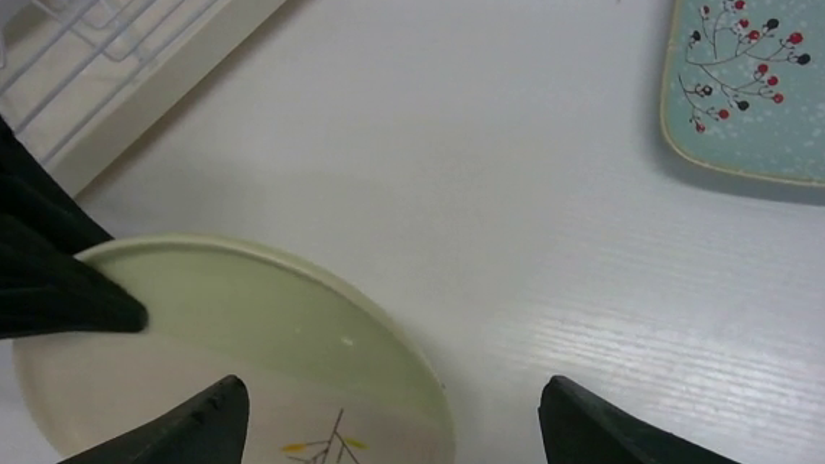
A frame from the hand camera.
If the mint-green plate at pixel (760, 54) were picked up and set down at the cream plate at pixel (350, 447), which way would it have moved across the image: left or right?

left

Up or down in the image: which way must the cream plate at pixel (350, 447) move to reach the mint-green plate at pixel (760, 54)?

up

